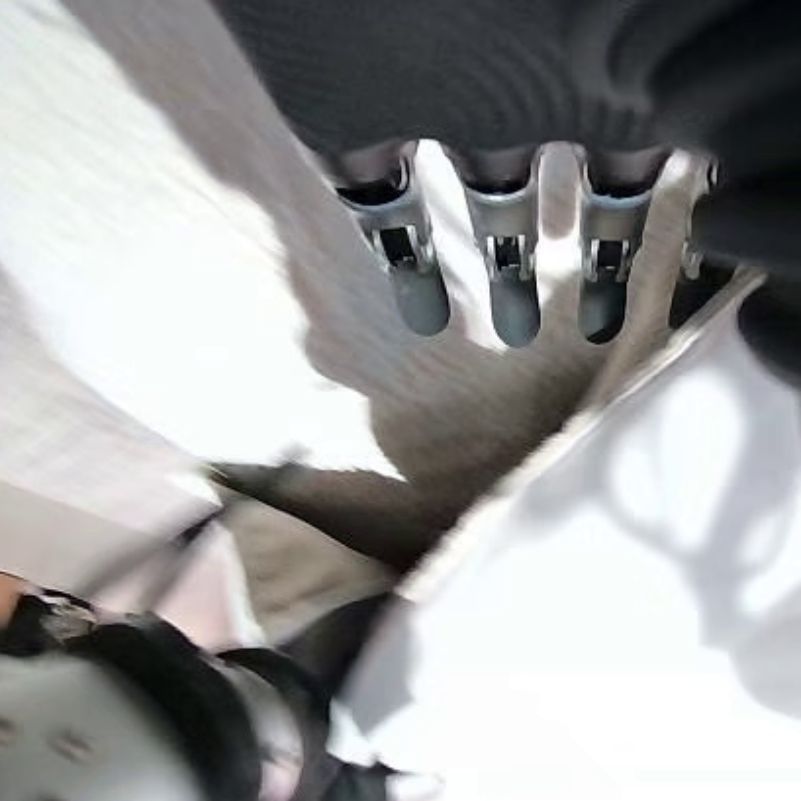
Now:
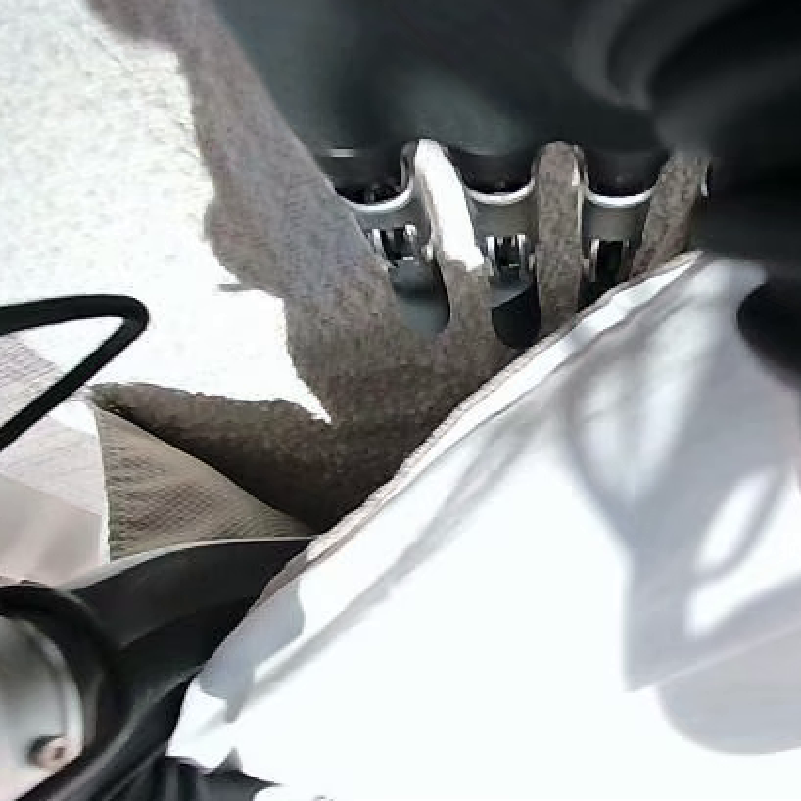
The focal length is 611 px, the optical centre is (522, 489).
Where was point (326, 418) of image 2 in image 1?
[400, 477]
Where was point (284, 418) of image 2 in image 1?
[363, 485]
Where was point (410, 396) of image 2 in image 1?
[467, 461]
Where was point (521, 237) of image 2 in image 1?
on the gripper
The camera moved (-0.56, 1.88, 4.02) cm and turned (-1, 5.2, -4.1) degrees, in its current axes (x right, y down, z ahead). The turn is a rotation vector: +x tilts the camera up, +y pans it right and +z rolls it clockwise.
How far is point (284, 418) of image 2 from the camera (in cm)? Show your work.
Same point in image 1: (363, 485)
Lens distortion: small
Without the rotation = (363, 485) rotated by (1, -5.2, 4.1) degrees = (303, 460)
Disparity in y = 460 - 418 = 42 px
Pixels from centre = 460 - 489 = -29 px
Depth = (focal length · move down - pixels from centre · move ahead) / disparity = (611 · 1.88 - (-29) · 4.02) / 42 = (1148.68 - (-116.58)) / 42 = 1265.26 / 42 = 30.1 cm
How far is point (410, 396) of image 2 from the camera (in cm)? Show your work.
Same point in image 1: (467, 461)
Lens distortion: small
Without the rotation = (467, 461) rotated by (1, -5.2, 4.1) degrees = (413, 444)
Disparity in y = 444 - 396 = 48 px
Pixels from centre = 444 - 489 = -45 px
Depth = (focal length · move down - pixels from centre · move ahead) / disparity = (611 · 1.88 - (-45) · 4.02) / 48 = (1148.68 - (-180.9)) / 48 = 1329.58 / 48 = 27.7 cm
